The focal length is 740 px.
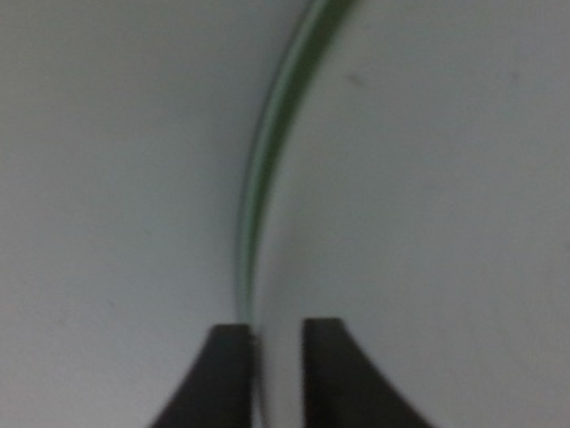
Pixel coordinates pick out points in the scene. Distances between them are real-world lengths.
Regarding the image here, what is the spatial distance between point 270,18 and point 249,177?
3.2 cm

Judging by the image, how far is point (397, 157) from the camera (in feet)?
0.508

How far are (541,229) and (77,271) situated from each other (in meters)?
0.104

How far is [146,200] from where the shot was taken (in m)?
0.149

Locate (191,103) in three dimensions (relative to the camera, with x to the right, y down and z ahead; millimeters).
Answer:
(-18, -22, 145)

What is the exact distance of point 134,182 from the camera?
5.79 inches

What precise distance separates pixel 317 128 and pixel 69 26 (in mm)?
51

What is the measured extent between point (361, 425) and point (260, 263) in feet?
0.240

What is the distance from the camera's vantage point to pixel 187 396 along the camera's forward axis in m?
0.091

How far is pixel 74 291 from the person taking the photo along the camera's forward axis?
15.1cm

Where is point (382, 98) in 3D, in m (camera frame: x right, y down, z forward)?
(0.020, -0.023, 0.150)

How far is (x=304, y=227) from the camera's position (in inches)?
6.05

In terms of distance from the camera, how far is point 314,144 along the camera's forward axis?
149 mm

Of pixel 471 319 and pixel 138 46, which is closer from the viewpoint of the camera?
pixel 138 46

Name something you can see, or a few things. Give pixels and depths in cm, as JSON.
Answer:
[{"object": "mint green bowl", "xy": [288, 84], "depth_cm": 14.6}]

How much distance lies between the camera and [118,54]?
0.138m

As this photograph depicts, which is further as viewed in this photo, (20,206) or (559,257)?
(559,257)
